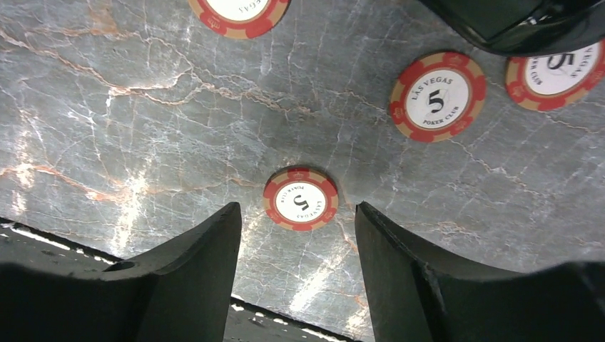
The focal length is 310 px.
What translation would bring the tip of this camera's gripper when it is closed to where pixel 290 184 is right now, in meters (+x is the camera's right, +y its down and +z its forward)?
(-0.004, -0.011, 0.008)

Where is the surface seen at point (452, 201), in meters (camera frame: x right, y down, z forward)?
(0.080, 0.015, 0.163)

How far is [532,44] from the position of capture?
10.2cm

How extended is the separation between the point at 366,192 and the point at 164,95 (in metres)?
0.108

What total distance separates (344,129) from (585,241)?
0.520ft

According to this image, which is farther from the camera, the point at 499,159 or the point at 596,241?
the point at 596,241

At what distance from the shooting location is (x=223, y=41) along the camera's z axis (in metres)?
0.124

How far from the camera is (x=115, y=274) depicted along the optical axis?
0.060 m

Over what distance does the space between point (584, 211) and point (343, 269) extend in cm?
13.5

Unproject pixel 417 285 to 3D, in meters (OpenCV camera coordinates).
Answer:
(0.027, 0.026, 0.070)

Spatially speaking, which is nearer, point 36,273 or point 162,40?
point 36,273

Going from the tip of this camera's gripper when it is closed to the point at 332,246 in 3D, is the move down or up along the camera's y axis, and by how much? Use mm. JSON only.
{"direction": "down", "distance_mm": 27}

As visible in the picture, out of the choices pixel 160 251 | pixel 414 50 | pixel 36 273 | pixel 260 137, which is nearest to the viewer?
pixel 36 273

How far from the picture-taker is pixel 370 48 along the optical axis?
0.406 ft

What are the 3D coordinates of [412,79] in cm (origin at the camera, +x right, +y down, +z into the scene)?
(4.6, -3.8, 12.7)

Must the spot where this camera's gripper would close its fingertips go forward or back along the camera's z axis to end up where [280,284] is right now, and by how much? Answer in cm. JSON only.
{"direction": "forward", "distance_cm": 5.3}

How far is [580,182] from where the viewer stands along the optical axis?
0.155 meters

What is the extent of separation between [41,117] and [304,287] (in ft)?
0.563

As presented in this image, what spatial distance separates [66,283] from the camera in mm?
42

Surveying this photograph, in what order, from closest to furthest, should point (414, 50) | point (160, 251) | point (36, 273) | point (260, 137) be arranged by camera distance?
point (36, 273)
point (160, 251)
point (414, 50)
point (260, 137)

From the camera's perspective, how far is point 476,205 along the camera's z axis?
16.4cm

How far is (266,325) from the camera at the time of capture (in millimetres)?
227

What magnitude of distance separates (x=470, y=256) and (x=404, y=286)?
0.431 ft

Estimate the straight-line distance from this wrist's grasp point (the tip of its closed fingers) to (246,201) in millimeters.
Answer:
33

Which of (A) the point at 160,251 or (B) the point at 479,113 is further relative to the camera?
(B) the point at 479,113

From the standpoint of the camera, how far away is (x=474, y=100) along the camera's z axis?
0.429 ft
